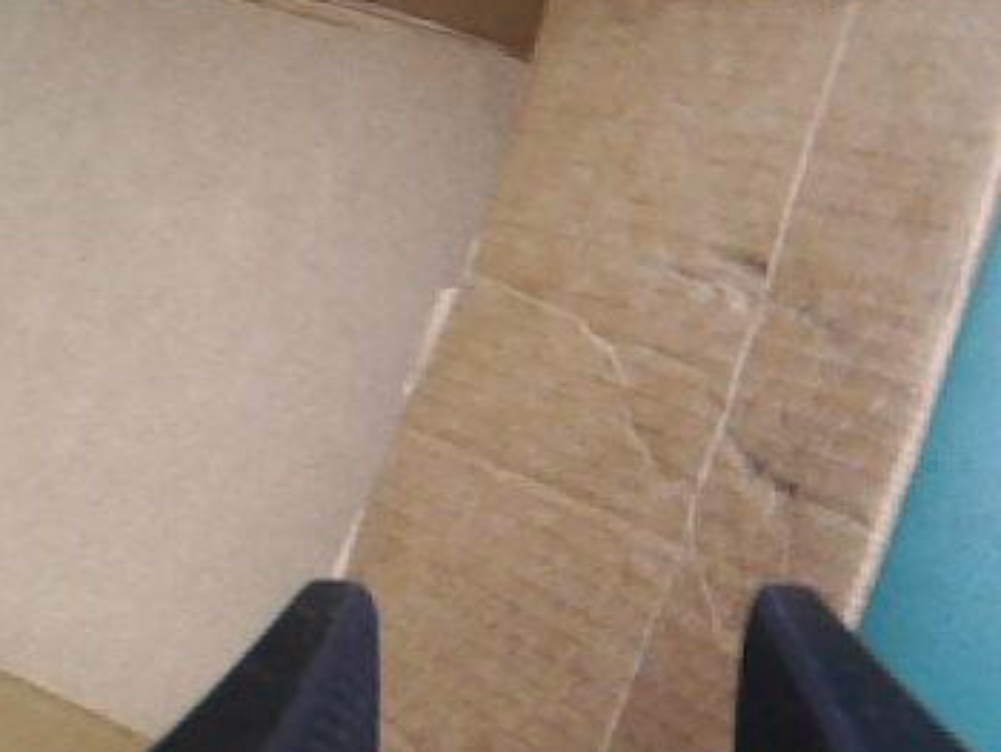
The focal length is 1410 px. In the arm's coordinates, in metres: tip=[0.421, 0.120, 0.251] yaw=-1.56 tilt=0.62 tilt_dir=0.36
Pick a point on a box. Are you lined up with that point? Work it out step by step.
Box: at (241, 167)
Going straight down, the gripper lands at: (746, 653)
Error right in the image: about -0.117 m
Error up in the image: about 0.109 m
Image right, in the arm's axes = (cos(yaw), sin(yaw)) = (cos(-1.56), sin(-1.56)) = (0.011, -1.000)
Image up, in the arm's axes = (-sin(yaw), cos(yaw)) = (1.000, 0.011)
Move = error right * image right + error up * image up = -0.117 * (0.011, -1.000) + 0.109 * (1.000, 0.011) = (0.108, 0.118) m
Goal = tip + move = (0.421, 0.120) + (0.108, 0.118) = (0.529, 0.238) m
Length of the move = sqrt(0.108^2 + 0.118^2) = 0.160 m
Lined up (within 0.02 m)? 0.160 >= 0.02, so no
